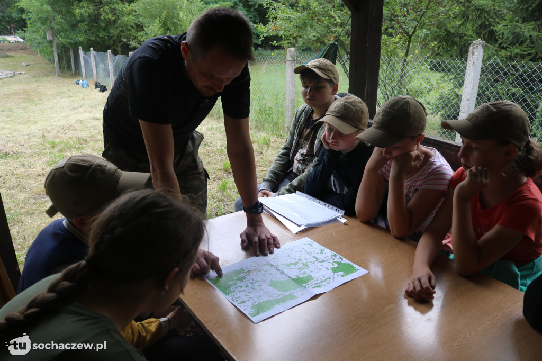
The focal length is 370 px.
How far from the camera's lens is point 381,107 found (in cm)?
156

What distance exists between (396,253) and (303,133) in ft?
4.25

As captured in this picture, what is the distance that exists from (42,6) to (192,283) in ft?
40.9

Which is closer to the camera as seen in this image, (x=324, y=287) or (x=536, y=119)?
(x=324, y=287)

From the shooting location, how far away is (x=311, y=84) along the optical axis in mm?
2314

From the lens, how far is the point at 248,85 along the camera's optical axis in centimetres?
160

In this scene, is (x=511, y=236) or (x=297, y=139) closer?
(x=511, y=236)

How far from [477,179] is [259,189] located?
4.97ft

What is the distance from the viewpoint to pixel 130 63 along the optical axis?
139cm

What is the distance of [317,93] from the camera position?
2.32 m

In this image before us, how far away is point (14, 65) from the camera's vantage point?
9633 millimetres

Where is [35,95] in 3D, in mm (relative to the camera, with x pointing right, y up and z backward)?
(-5524, 1990, -8641)

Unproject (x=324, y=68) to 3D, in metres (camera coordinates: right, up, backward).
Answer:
(0.33, 0.70, -2.31)

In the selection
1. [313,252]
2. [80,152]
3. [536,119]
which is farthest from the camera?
[80,152]

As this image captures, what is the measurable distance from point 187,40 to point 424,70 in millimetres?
3960

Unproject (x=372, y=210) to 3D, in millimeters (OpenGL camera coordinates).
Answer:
(425, -126, -1548)

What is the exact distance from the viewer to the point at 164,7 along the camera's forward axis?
1092 cm

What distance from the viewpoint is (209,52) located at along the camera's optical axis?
1225 millimetres

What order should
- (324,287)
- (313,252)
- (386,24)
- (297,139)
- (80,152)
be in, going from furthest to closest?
1. (386,24)
2. (80,152)
3. (297,139)
4. (313,252)
5. (324,287)

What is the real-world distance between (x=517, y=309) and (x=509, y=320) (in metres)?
0.07

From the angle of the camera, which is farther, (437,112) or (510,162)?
(437,112)

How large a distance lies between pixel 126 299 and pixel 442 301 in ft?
2.81

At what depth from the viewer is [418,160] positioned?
1491 millimetres
